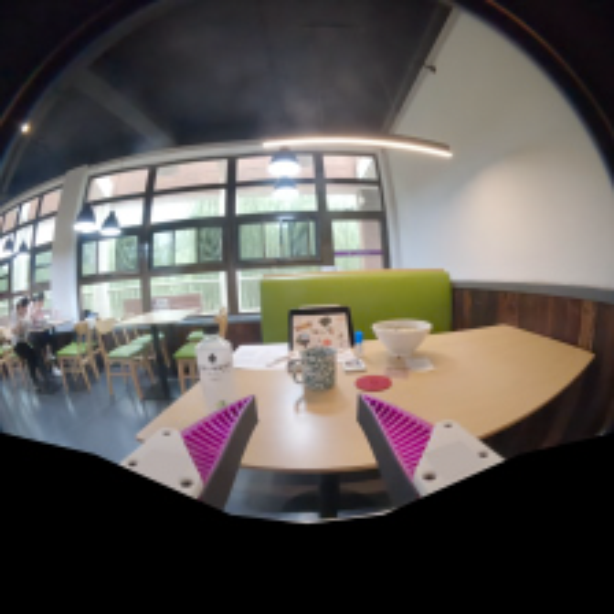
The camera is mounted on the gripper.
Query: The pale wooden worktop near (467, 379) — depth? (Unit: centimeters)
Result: 48.6 cm
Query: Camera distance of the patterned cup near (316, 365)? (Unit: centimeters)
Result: 54.0 cm
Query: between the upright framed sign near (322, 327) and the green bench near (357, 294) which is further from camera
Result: The green bench
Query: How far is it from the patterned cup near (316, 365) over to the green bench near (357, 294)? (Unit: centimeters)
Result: 108.0 cm
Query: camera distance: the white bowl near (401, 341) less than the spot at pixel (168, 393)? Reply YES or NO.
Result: YES
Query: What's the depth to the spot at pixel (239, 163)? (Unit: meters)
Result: 3.124 m
